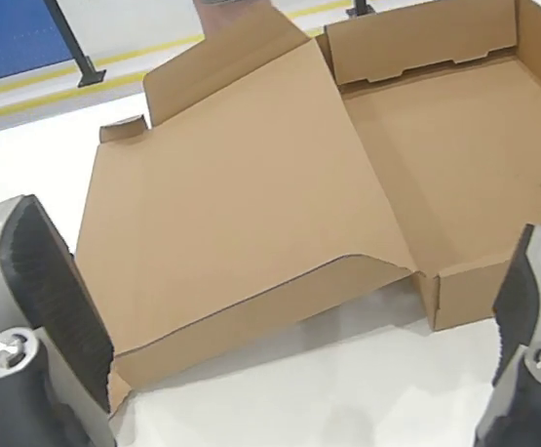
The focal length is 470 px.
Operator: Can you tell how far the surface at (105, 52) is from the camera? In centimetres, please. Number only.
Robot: 250.2
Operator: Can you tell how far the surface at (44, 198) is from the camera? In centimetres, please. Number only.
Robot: 49.6
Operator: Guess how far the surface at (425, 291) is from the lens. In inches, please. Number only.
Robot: 11.2
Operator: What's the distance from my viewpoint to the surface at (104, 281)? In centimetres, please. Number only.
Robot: 38.5
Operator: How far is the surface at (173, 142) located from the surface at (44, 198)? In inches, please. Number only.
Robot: 6.1
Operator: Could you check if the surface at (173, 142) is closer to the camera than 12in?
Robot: No.
